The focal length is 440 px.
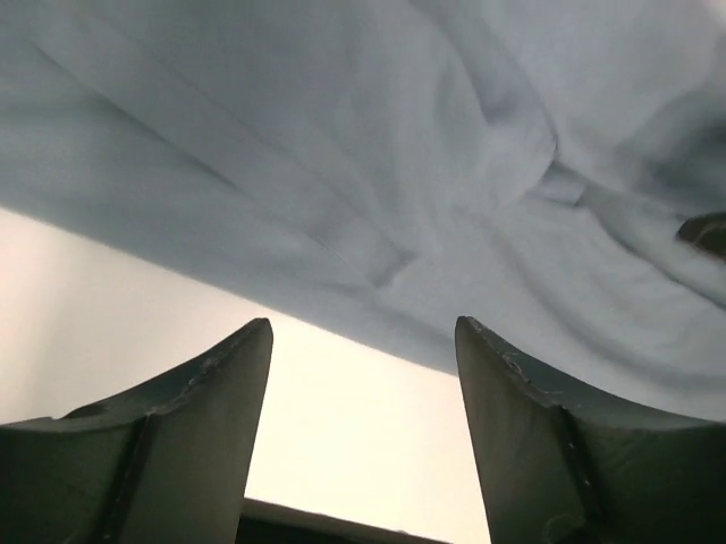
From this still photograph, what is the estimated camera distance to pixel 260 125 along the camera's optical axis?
19.3 centimetres

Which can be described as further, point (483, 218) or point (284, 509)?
point (284, 509)

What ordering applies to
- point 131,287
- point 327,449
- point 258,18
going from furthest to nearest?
point 327,449
point 131,287
point 258,18

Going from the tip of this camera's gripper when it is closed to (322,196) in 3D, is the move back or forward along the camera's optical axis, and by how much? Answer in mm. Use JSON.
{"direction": "forward", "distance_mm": 63}

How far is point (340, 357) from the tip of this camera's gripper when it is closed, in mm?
108

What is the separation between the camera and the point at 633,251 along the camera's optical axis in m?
0.270

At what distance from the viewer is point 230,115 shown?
190mm

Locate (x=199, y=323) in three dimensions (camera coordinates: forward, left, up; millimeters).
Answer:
(226, 84, -26)

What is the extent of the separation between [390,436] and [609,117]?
0.226 m

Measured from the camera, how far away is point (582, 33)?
208 mm

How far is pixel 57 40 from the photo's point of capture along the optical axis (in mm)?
170

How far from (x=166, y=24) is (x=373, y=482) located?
0.282 metres

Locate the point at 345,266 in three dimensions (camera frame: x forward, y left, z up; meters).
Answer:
(0.230, 0.009, 0.003)

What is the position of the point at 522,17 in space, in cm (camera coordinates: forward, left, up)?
(19.8, -7.3, 11.6)

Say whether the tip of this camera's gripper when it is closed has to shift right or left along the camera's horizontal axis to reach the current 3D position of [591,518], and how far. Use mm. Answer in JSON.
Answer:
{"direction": "right", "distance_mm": 36}

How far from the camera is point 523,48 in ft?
0.669

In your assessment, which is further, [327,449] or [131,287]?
[327,449]

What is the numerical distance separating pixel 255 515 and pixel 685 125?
348mm

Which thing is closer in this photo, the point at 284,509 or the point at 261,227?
the point at 261,227

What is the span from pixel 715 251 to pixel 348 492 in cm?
26.3

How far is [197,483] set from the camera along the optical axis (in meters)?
0.085

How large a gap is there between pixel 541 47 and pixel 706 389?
0.301m

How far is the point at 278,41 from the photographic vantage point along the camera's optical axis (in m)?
0.182

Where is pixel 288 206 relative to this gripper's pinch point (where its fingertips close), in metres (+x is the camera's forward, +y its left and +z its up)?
(0.061, 0.034, 0.049)

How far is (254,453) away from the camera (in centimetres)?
26.3

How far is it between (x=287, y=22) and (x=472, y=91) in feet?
0.288

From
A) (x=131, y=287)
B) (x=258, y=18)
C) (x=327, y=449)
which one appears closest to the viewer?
(x=258, y=18)
